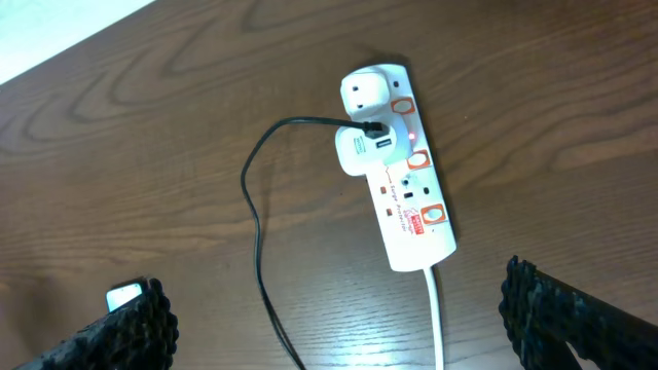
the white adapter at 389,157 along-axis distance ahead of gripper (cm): 20.9
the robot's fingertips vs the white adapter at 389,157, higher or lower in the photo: lower
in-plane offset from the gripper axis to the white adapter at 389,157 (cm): right 5.5 / down 3.1
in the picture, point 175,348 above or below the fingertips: below
